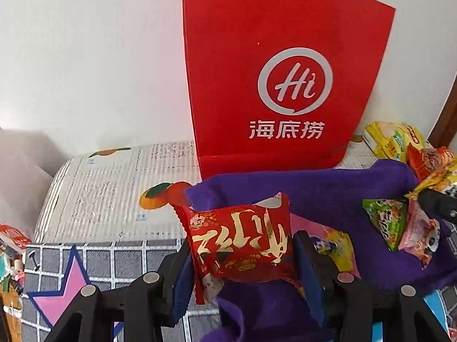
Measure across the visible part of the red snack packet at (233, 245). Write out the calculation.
Actual size ~ 4.7 cm
Edges: (192, 254), (291, 234)
Apparent size = sqrt((291 - 192)**2 + (254 - 234)**2) = 101 px
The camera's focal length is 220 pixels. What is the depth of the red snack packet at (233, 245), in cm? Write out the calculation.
Distance from the camera = focal length * actual size / apparent size = 220 * 4.7 / 101 = 10.2 cm
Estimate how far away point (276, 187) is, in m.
0.283
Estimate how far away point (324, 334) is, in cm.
15.6
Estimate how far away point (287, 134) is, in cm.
27.1
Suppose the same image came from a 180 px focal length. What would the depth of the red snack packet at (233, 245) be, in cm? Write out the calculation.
Distance from the camera = focal length * actual size / apparent size = 180 * 4.7 / 101 = 8.4 cm
